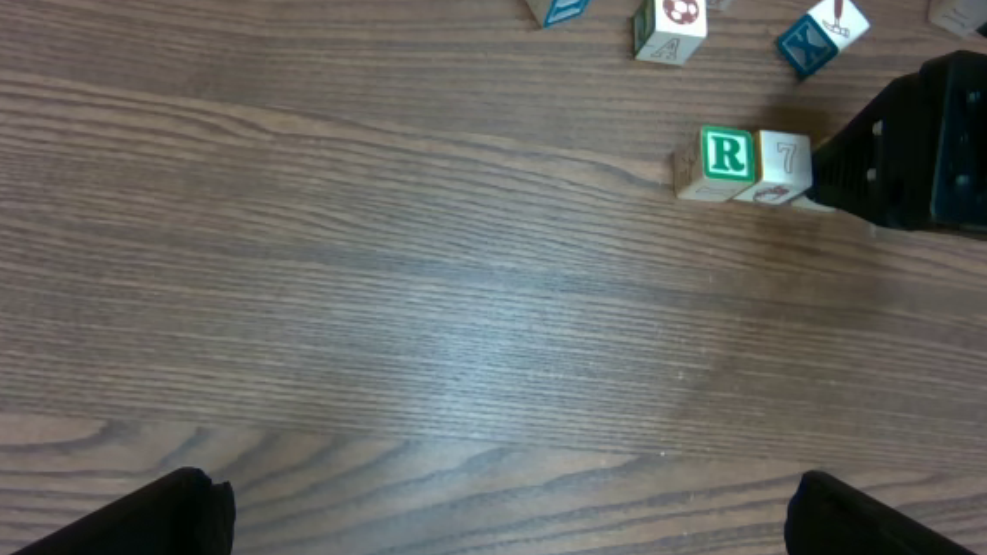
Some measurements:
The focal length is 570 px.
To grasp the white cube at (670, 18), the jaws have to slide right.
The approach depth from the fingertips to the white cube at (670, 18) is about twenty-seven centimetres.
